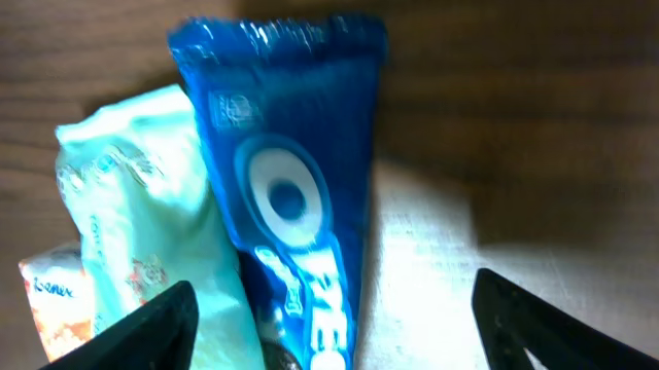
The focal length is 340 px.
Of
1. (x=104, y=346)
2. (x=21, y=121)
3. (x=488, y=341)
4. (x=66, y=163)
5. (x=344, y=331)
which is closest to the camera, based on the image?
(x=104, y=346)

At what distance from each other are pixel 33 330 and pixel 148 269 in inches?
7.72

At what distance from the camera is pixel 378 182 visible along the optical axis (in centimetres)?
11.5

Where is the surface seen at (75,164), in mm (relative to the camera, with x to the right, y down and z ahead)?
(-95, -7, 125)

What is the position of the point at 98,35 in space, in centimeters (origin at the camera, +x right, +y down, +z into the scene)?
(-9.8, -6.4, 14.2)

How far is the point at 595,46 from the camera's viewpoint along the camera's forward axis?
0.085m

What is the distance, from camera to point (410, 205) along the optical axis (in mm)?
113

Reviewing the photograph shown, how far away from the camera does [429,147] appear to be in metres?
0.106

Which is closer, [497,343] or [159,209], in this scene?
[497,343]

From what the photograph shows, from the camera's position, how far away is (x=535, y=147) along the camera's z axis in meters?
0.096

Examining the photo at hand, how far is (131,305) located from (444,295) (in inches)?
4.21

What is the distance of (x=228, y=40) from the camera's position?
85mm

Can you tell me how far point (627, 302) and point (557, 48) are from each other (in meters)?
0.076

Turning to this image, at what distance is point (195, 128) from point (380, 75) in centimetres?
6.3

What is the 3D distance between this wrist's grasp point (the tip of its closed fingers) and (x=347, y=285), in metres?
0.009

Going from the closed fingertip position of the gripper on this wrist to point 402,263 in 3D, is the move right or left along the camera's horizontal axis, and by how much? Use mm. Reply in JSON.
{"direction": "right", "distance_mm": 27}

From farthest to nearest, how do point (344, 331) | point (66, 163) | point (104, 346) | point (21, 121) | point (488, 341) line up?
point (21, 121)
point (66, 163)
point (344, 331)
point (488, 341)
point (104, 346)

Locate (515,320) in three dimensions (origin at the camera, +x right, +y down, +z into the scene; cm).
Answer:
(4.0, 2.9, 6.9)

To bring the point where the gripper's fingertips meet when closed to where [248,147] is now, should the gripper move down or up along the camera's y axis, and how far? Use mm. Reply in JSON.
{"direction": "up", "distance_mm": 44}

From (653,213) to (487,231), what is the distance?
0.041m

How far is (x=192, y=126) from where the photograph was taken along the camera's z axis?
0.110m

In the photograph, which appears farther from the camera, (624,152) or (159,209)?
(159,209)

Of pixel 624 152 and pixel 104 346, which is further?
pixel 624 152

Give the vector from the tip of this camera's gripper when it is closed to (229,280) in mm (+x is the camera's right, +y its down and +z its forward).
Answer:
(-33, -2, 18)

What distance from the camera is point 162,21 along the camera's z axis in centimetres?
12.9

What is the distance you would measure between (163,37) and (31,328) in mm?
227

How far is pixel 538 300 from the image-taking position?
0.071 meters
